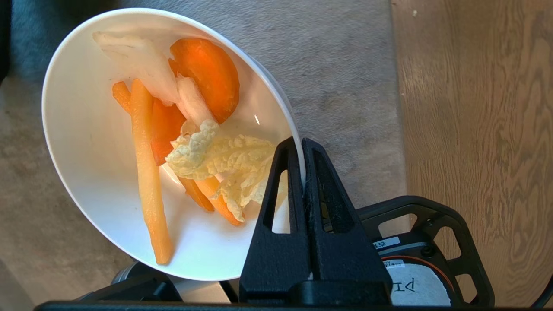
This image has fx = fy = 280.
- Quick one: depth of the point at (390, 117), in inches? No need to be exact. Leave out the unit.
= 28
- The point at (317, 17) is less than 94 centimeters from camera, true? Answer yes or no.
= yes
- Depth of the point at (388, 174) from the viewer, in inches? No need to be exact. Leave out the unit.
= 30
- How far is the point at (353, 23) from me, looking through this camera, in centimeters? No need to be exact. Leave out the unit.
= 63
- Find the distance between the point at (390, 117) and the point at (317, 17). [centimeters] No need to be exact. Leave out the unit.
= 30
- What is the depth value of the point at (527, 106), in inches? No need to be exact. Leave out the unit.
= 26
